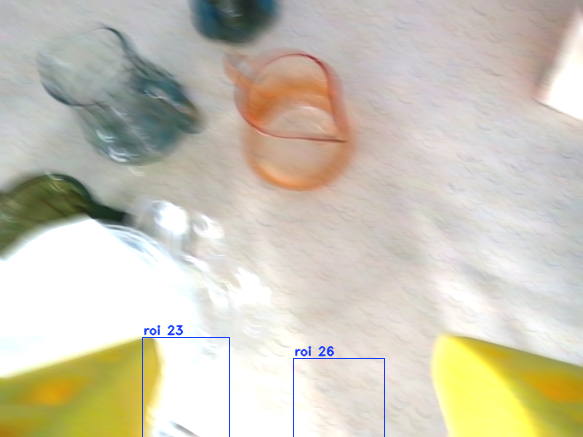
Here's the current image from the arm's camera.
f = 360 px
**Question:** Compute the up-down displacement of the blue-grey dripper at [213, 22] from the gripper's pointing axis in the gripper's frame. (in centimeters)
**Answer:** Up 9.8 cm.

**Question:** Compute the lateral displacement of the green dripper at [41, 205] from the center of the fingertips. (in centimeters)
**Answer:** Left 21.6 cm.

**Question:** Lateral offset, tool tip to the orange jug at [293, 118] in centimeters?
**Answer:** Left 0.2 cm.

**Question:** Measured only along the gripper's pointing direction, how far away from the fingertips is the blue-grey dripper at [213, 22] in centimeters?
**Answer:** 38.4 cm.

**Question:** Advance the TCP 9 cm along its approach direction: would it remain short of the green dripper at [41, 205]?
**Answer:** Yep.

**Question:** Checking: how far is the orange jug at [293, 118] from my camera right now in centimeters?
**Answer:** 36.2 cm.

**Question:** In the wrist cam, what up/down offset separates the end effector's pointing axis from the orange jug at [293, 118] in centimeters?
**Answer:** Up 0.6 cm.

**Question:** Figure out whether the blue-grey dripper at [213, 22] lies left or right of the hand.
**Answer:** Left.

